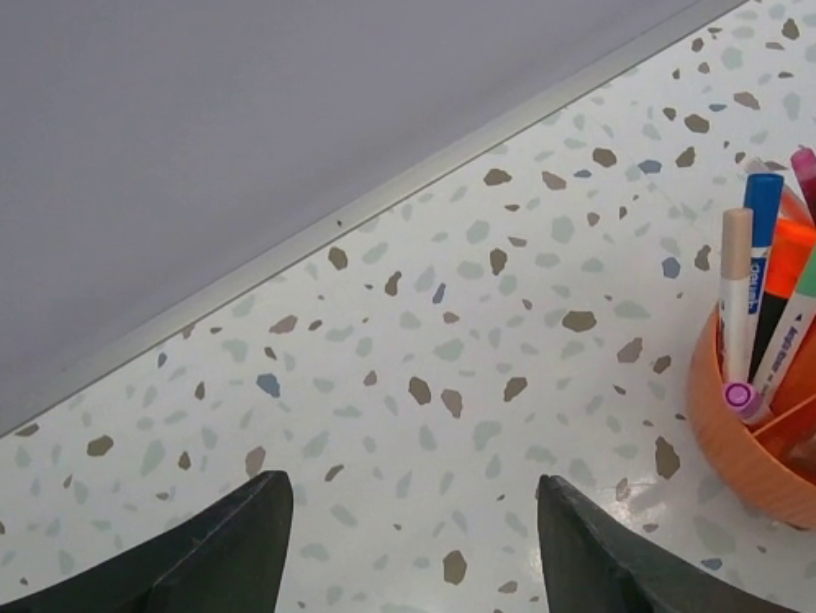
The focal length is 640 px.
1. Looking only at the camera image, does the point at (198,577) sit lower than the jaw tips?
yes
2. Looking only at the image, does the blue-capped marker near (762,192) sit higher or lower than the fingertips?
higher
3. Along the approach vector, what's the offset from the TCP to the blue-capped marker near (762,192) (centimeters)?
16.5 cm
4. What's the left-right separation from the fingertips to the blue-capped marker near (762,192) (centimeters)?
right: 14.7 cm
